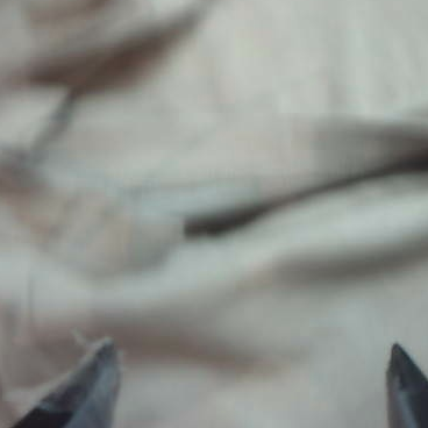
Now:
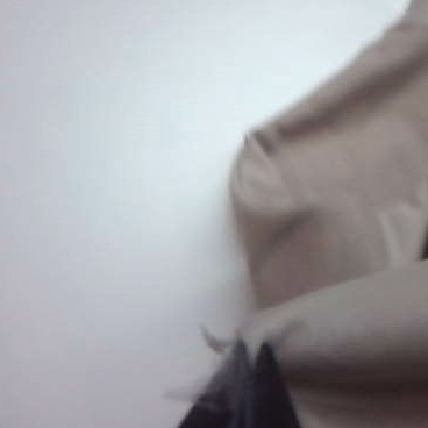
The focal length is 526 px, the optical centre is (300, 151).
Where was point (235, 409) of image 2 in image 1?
on the gripper
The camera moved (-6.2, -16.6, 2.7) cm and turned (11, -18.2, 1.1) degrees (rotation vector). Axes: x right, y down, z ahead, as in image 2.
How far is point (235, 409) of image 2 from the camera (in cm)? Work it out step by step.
Same point in image 1: it moves with the camera, so can't triangulate
Depth by eye ~ 8.1 cm
